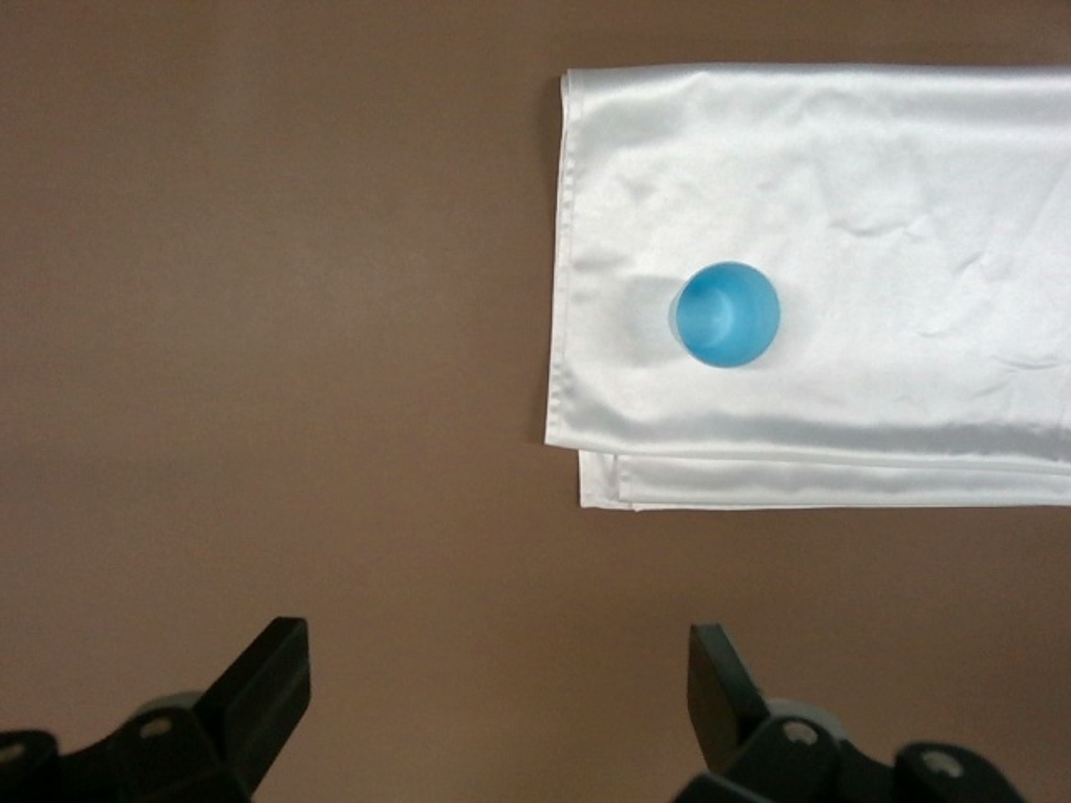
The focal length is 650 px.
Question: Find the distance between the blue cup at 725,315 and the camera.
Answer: 45.2 cm

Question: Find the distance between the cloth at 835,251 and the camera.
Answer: 53.3 cm

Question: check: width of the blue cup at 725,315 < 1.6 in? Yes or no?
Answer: no

